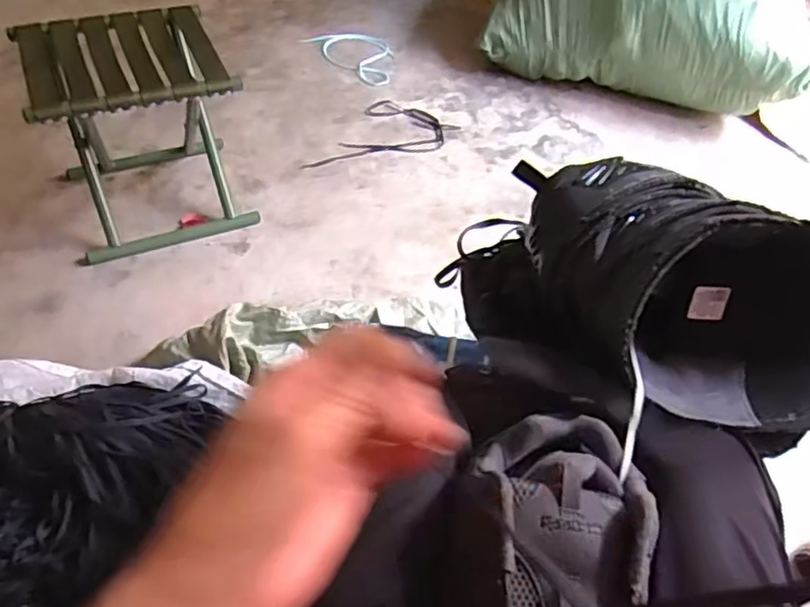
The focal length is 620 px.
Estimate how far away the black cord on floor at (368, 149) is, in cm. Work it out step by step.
Edge pixels: (303, 165), (443, 145)
Physical span ≈ 31.4 cm
Span in the image = sqrt((443 - 303)^2 + (165 - 145)^2) = 141 px
Depth = focal length * physical span / span in the image = 620 * 31.4 / 141 = 138.1 cm
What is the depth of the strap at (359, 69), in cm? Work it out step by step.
Edge pixels: (309, 37), (387, 84)
Physical span ≈ 23.8 cm
Span in the image = sqrt((387 - 309)^2 + (84 - 37)^2) = 91 px
Depth = focal length * physical span / span in the image = 620 * 23.8 / 91 = 162.2 cm
